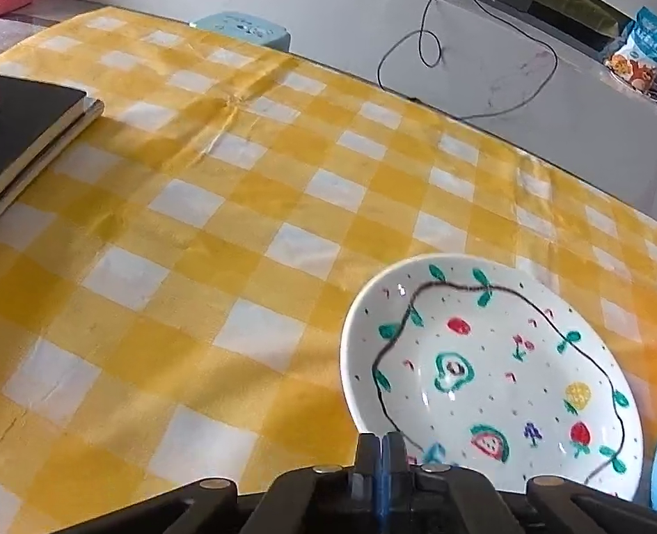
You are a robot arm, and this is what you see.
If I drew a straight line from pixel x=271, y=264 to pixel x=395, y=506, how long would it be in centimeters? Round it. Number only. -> 14
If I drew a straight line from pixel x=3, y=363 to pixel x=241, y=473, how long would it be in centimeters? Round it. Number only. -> 9
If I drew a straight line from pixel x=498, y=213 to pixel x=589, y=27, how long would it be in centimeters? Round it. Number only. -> 141
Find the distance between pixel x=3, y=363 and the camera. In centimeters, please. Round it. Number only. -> 16
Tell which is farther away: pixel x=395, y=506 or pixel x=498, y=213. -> pixel x=498, y=213
